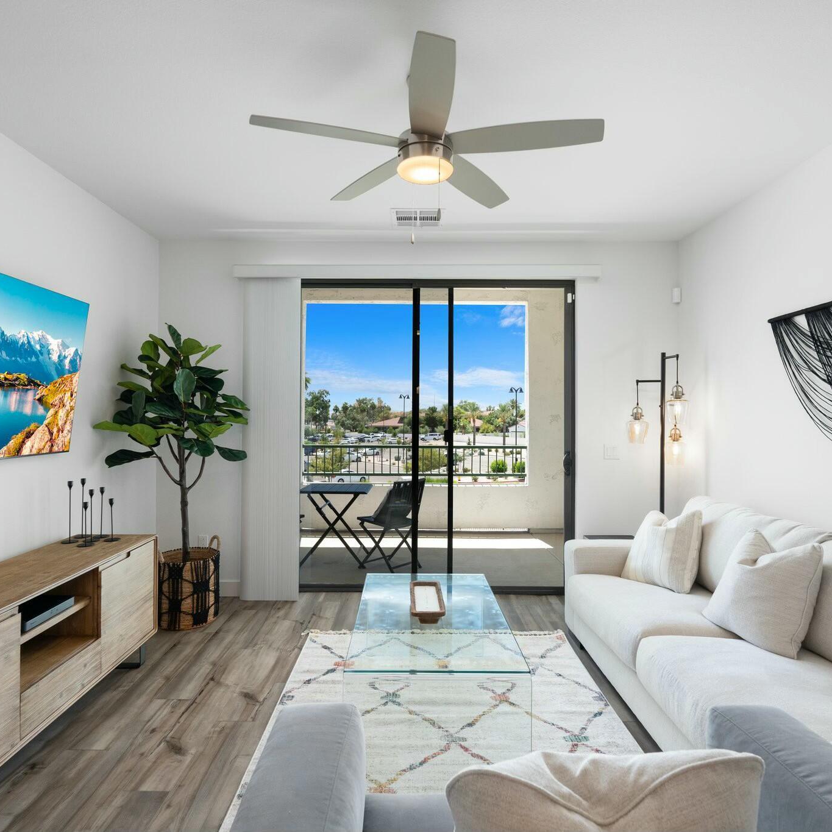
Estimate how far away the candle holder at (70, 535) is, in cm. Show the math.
Edges: (72, 481), (65, 544)
Actual size ≈ 33.6 cm
Size in pixels = √((72 - 65)² + (544 - 481)²) = 63 px
Focal length ≈ 550 px
Distance from the camera = focal length · actual size / size in pixels = 550 · 33.6 / 63 = 293.3 cm
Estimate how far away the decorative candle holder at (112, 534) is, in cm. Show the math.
Edges: (113, 498), (108, 542)
Actual size ≈ 23.7 cm
Size in pixels = √((113 - 108)² + (542 - 498)²) = 44 px
Distance from the camera = focal length · actual size / size in pixels = 550 · 23.7 / 44 = 296.2 cm
